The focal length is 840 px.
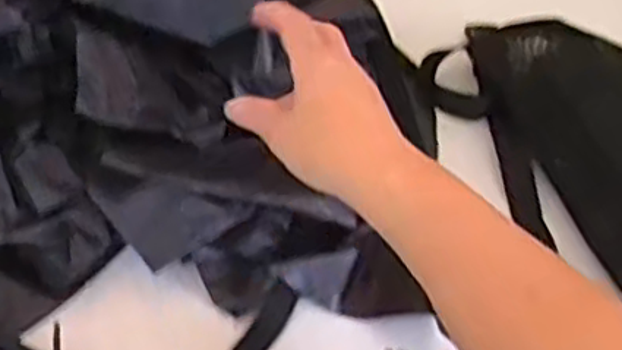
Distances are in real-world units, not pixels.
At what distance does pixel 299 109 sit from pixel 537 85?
318 millimetres

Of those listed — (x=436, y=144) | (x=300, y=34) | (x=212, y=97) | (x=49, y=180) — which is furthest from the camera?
(x=436, y=144)

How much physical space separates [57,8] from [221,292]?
231mm

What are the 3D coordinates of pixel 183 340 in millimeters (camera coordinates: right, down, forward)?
(-84, 109, 551)

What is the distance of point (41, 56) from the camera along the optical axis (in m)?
0.581

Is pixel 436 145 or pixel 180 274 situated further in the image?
pixel 436 145

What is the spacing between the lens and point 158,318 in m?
0.560

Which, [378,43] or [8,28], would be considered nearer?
[8,28]

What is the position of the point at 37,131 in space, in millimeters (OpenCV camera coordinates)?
(-187, -30, 559)

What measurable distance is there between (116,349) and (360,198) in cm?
20.9

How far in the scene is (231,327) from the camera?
21.97 inches

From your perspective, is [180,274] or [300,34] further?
[180,274]

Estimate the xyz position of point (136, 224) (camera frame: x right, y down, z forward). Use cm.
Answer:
(-11.9, 3.4, 56.4)

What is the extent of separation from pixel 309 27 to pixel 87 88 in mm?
160

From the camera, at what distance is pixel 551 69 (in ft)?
2.332

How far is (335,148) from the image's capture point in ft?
1.462

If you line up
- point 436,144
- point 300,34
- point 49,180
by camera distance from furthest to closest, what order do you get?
1. point 436,144
2. point 49,180
3. point 300,34

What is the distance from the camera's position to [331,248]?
1.991 ft

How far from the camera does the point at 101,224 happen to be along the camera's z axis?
56.2cm

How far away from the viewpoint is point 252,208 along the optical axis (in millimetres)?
586

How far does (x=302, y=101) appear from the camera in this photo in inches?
18.47

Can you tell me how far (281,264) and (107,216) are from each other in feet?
0.403

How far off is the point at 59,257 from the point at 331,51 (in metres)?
0.230
